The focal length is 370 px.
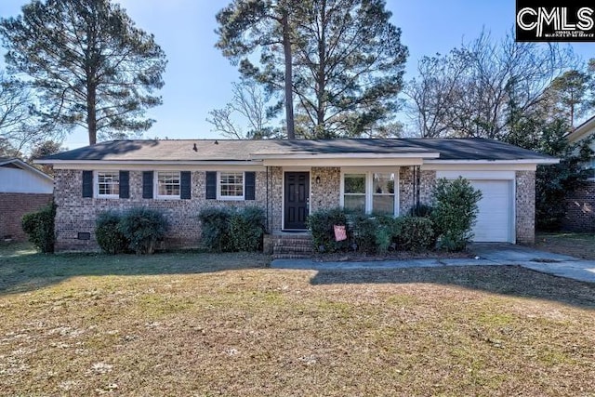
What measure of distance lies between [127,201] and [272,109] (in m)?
12.6

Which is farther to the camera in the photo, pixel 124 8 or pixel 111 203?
pixel 124 8

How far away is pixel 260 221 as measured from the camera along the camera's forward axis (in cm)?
1131

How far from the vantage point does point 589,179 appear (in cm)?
1536

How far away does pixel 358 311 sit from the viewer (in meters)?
4.96

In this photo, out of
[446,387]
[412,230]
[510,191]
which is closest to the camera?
[446,387]

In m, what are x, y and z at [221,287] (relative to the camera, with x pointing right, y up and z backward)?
(-1.32, -1.55, -6.42)

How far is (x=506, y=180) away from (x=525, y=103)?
13.4m

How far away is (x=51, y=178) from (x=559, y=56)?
29.6 metres

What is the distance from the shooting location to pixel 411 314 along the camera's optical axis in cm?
482

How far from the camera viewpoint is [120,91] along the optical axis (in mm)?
21609

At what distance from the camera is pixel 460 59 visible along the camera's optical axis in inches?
936

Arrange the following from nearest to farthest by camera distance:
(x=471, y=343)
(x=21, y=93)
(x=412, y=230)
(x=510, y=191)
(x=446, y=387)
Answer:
(x=446, y=387)
(x=471, y=343)
(x=412, y=230)
(x=510, y=191)
(x=21, y=93)

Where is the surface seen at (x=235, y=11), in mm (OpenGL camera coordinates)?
(-3361, 10159, -20047)

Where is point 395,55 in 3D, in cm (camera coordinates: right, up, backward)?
(562, 821, -2114)

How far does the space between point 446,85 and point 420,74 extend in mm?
1881

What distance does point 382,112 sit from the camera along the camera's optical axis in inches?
832

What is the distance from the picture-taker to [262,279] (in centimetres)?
709

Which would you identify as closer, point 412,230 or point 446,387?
point 446,387

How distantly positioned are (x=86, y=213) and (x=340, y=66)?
51.7 ft

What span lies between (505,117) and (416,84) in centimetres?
600

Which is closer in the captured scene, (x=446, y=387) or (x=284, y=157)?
(x=446, y=387)

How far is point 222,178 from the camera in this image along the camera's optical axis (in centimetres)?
1249
